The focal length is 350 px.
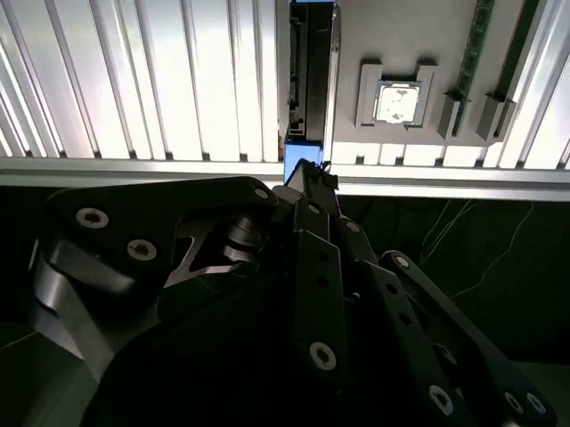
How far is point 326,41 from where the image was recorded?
16.0cm

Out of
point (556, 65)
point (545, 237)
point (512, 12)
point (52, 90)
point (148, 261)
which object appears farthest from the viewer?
point (545, 237)

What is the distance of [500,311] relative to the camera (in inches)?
64.44

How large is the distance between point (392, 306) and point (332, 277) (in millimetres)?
16

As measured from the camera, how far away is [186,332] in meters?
0.066

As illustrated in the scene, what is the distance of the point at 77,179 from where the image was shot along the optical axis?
389 mm

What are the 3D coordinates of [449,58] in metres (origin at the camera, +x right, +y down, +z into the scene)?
(0.138, -0.128, 0.292)

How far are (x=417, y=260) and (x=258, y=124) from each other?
51.48 inches

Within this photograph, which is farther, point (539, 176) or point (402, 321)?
point (539, 176)

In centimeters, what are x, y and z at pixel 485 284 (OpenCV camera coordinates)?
(89.2, 32.0, 154.2)

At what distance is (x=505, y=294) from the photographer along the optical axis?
157.2 cm

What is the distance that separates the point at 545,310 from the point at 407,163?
5.707 feet

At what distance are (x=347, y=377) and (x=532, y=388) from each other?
0.190 feet

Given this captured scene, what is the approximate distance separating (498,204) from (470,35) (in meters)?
1.248

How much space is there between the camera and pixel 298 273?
3.27 inches

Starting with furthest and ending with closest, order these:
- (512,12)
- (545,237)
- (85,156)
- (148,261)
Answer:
(545,237)
(85,156)
(512,12)
(148,261)

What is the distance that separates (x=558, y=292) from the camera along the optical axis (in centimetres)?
154.6

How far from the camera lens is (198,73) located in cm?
32.1

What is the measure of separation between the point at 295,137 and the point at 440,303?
114 millimetres

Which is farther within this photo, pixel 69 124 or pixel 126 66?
pixel 69 124

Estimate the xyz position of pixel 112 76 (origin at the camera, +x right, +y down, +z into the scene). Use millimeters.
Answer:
(-160, -127, 327)

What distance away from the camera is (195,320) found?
6.9 cm

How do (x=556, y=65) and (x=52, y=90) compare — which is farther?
(x=52, y=90)
